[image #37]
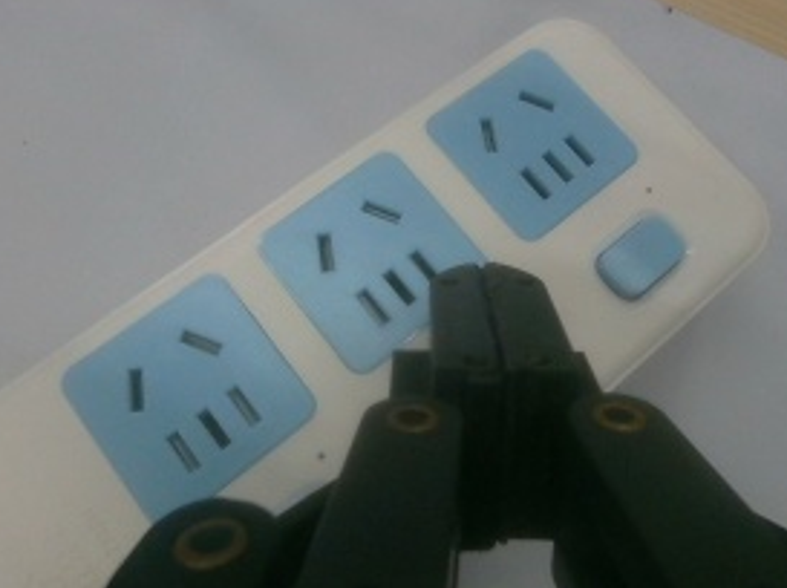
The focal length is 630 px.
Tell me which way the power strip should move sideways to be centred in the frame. left
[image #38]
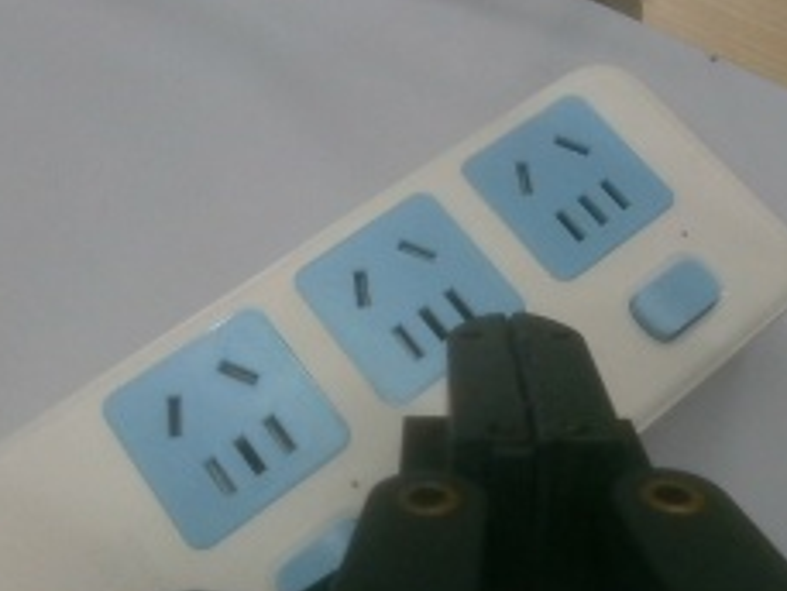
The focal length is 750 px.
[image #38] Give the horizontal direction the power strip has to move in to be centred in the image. right
